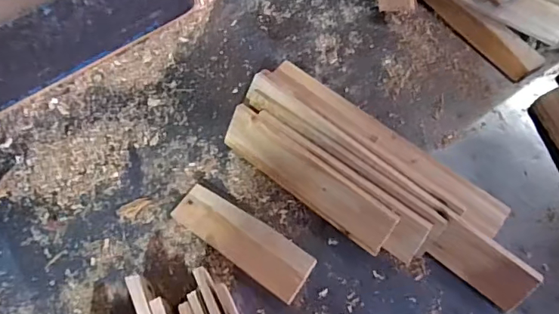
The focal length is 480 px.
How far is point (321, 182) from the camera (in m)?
0.675
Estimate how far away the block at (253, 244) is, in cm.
66.6
